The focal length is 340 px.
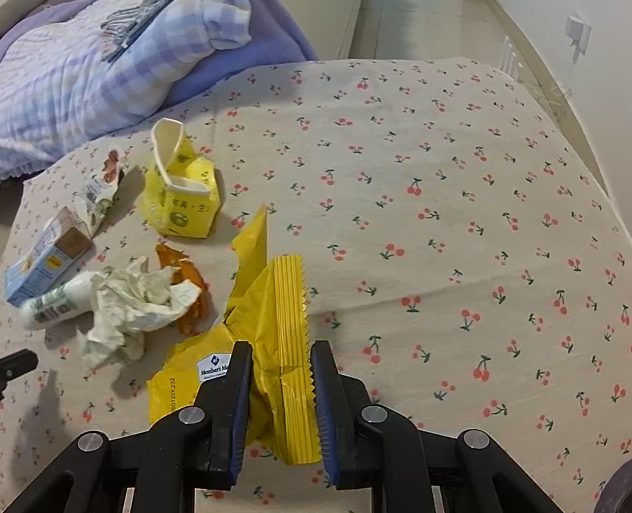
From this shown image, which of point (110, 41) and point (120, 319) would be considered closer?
point (120, 319)

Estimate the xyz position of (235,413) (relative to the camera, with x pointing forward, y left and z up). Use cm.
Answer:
(7.5, 1.9, -3.9)

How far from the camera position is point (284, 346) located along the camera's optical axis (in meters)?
0.106

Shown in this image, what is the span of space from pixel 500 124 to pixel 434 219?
0.161 m

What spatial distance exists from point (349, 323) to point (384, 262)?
5.3 cm

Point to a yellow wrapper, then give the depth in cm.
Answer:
(264, 308), 11.8 cm

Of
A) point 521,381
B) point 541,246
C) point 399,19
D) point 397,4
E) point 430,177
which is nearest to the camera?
point 521,381

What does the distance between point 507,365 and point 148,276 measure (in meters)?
0.260

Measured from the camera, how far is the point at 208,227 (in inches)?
10.45

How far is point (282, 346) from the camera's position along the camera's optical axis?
0.350ft

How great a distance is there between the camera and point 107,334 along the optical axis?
0.196 meters

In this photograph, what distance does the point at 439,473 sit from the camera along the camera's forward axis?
6.2 cm

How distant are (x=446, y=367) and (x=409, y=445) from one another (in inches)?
6.12

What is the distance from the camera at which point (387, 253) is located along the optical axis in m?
0.249

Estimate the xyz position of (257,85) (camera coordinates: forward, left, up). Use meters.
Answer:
(0.362, 0.066, 0.205)

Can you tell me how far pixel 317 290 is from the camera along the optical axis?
0.241 metres

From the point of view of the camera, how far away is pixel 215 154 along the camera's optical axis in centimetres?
32.8

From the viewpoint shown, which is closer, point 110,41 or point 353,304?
point 353,304
